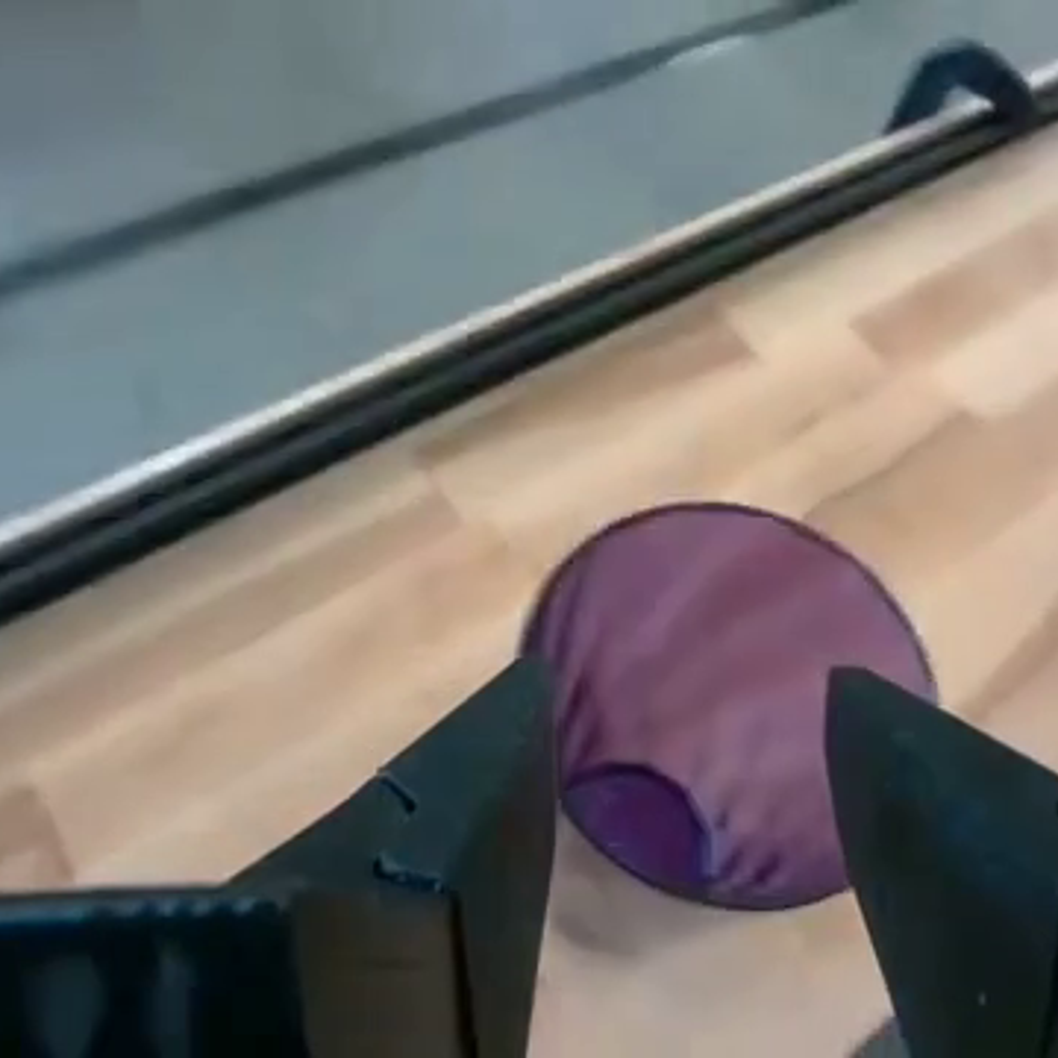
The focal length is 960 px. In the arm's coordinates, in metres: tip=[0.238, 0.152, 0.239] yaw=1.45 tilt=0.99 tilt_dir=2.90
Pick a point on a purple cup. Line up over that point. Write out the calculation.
Purple cup: pixel (671, 598)
Where the gripper would land: below the picture
Offset right in the picture ≈ 0.026 m
Offset up in the picture ≈ 0.092 m
Picture right, in the arm's axes = (cos(yaw), sin(yaw)) = (cos(1.45), sin(1.45)) = (0.121, 0.993)
Picture up, in the arm's axes = (-sin(yaw), cos(yaw)) = (-0.993, 0.121)
Move = offset right × picture right + offset up × picture up = 0.026 × (0.121, 0.993) + 0.092 × (-0.993, 0.121) = (-0.088, 0.037) m
Goal = tip + move = (0.238, 0.152) + (-0.088, 0.037) = (0.150, 0.189) m
Distance to move = √((-0.088)² + 0.037²) = 0.095 m
Lined up to begin with (within 0.02 m)? 0.095 ≥ 0.02, so no
